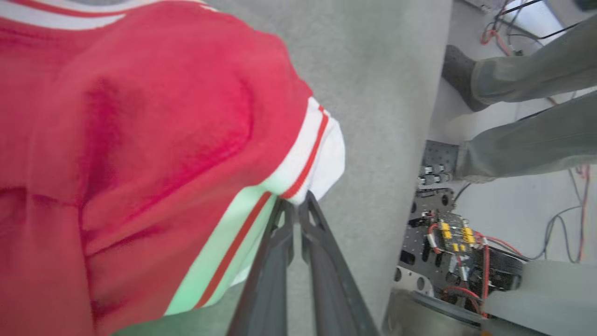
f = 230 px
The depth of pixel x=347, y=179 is 19.1 cm.
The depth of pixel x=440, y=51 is 25.7 cm.
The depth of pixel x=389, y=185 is 21.0 cm.
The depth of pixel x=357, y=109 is 20.1 cm.
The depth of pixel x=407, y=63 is 23.2 cm.
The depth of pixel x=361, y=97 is 20.4 cm.
